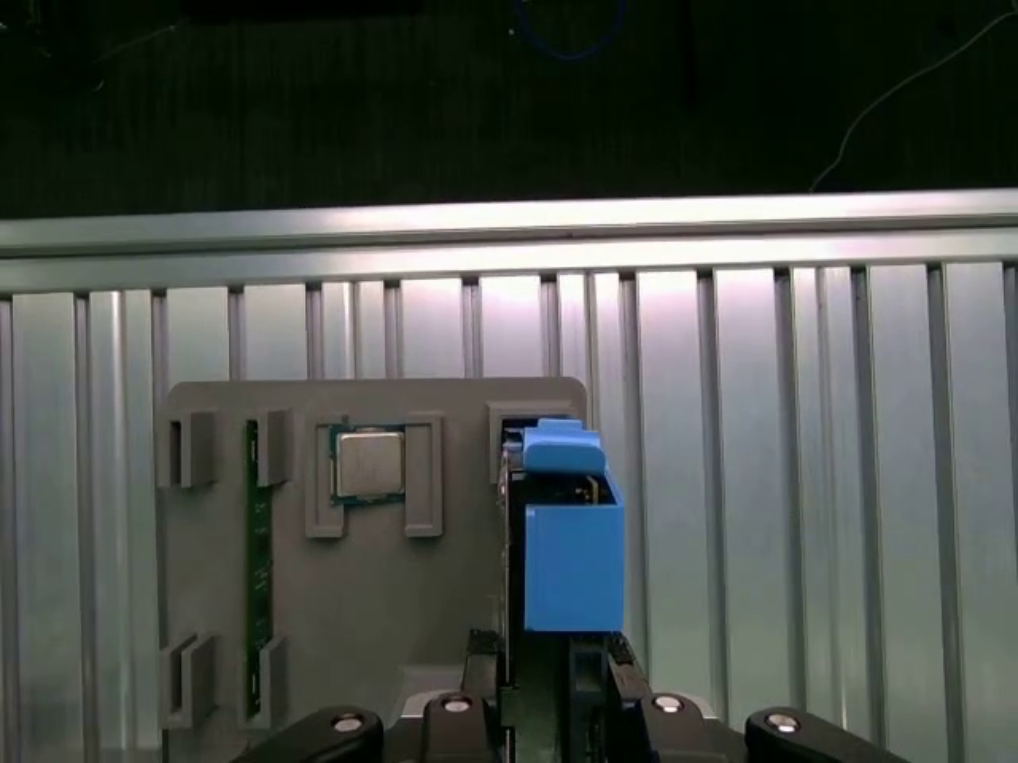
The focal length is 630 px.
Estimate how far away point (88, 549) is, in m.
0.312
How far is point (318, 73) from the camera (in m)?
1.138
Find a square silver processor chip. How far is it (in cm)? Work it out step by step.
Pixel: (369, 457)
Edges: (336, 464), (403, 464)
Size in pixels = 403 - 336 = 67 px
True size: about 3.1 cm
Depth = focal length * true size / size in pixels = 630 * 3.1 / 67 = 29.1 cm
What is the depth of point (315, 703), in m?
0.305
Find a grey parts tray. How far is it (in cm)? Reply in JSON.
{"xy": [358, 595], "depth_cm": 30.6}
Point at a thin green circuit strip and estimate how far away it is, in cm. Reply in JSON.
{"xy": [256, 496], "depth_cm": 29.0}
